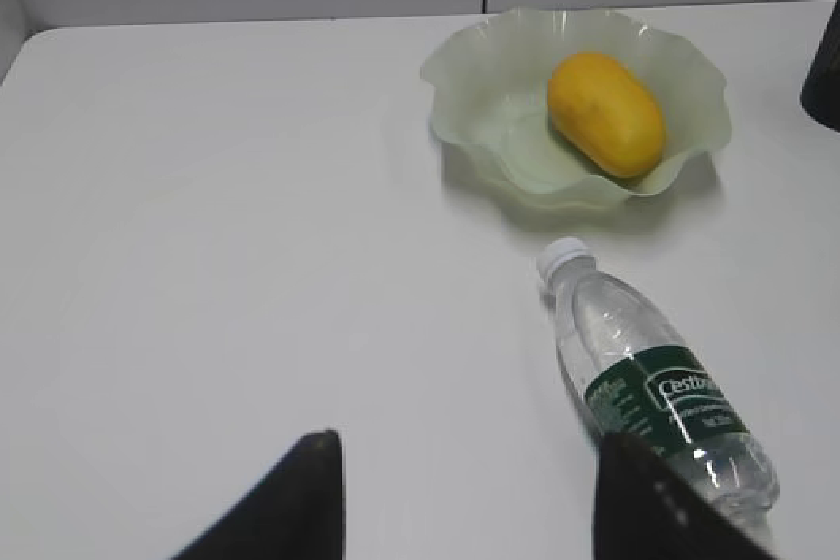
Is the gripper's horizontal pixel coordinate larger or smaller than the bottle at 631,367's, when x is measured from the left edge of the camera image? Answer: smaller
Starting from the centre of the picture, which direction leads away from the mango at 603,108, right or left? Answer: left
